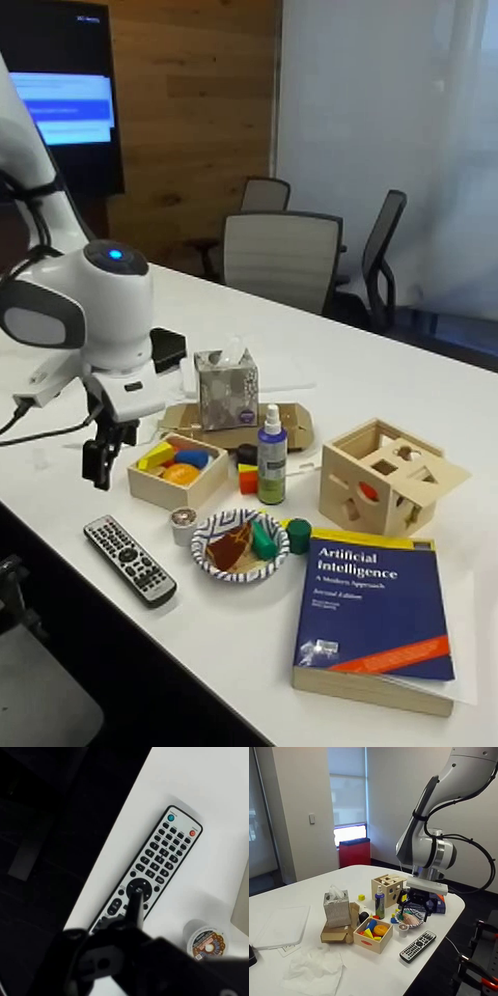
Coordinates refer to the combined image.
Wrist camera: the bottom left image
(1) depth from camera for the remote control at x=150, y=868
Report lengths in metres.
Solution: 0.301 m.
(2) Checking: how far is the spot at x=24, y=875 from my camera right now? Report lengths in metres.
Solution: 0.975 m.
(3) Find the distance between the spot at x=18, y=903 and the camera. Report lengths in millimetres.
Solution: 1008 mm.
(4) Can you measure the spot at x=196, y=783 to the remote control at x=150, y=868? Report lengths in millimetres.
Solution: 122 mm.
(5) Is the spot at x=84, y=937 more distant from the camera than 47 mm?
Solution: Yep.
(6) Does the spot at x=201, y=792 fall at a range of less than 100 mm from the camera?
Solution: Nope.
